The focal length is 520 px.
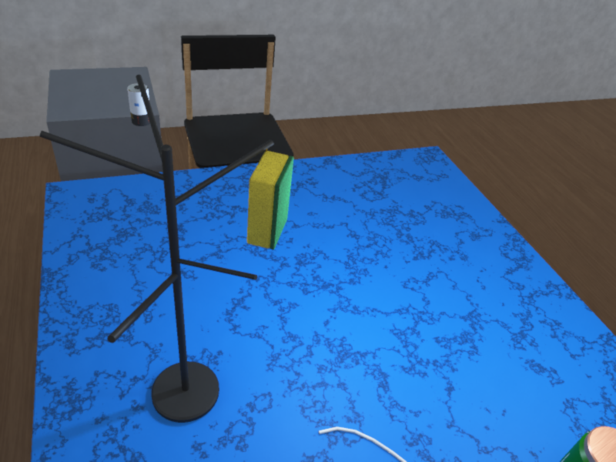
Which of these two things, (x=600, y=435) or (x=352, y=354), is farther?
(x=352, y=354)

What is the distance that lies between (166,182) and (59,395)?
0.471 m

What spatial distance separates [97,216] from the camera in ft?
3.785

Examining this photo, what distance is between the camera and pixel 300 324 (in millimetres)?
986

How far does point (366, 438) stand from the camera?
822mm

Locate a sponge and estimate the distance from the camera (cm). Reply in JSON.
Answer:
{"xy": [269, 199], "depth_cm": 61.7}

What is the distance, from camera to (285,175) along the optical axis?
2.036 feet

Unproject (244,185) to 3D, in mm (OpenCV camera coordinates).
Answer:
(-160, -113, 1300)

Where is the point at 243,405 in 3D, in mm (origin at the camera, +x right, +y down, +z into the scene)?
(-105, 285, 846)

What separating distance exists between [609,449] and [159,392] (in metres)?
0.669

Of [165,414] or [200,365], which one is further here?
[200,365]

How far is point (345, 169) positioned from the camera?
140.6 cm

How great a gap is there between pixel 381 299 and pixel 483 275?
0.846 feet

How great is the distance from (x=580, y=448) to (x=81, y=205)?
3.509 ft

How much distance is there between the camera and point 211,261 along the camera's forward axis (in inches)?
42.79

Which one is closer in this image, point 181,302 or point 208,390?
point 181,302

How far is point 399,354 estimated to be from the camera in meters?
0.957

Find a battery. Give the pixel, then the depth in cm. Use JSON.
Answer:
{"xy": [137, 105], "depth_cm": 68.0}

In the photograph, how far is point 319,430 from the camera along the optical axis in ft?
2.698
